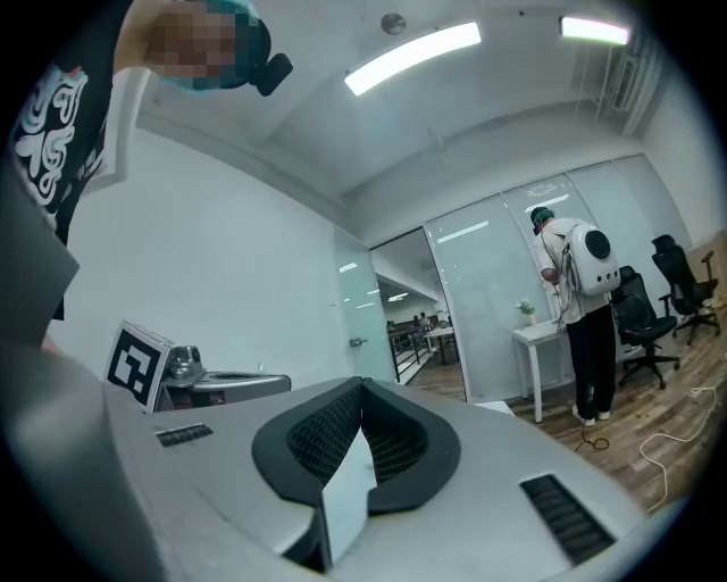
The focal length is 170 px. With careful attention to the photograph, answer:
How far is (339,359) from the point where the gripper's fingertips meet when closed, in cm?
148.8

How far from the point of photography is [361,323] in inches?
74.87

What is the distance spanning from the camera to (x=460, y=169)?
1.93 metres

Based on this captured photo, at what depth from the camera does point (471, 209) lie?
1.82 metres

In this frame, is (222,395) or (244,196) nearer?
(222,395)

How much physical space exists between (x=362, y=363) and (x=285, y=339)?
886 millimetres

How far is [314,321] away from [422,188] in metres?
2.31

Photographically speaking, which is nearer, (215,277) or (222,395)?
(222,395)

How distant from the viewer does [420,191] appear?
2225 mm

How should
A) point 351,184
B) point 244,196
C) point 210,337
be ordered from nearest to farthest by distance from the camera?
point 210,337 < point 244,196 < point 351,184

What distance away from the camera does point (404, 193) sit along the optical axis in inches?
92.58

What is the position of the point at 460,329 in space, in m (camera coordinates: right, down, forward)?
(1.082, 0.423, 1.762)

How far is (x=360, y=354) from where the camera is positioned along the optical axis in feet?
5.65

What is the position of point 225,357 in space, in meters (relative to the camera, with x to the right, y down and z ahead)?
(-0.777, 0.369, 0.772)

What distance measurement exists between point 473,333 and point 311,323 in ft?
5.48

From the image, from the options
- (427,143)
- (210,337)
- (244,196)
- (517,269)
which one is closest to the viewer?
(210,337)

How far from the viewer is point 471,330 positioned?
1.69 metres

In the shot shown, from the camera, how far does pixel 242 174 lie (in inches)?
44.74

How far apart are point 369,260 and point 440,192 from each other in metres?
1.40

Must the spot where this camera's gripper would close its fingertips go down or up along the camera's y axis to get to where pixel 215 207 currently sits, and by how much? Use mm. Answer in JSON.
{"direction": "up", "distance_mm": 642}

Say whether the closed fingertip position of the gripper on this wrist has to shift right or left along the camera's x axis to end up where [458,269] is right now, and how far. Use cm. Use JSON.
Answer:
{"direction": "right", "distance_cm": 110.7}

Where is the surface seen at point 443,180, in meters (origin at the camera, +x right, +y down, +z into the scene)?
(1.118, -1.574, 2.052)

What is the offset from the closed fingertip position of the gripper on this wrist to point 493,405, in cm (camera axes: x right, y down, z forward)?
(39.5, 28.9, 28.0)

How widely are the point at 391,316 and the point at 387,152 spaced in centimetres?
330.5

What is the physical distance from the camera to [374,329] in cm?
206.2

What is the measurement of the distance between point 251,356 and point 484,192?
2.90 metres

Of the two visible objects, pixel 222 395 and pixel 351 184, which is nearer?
pixel 222 395
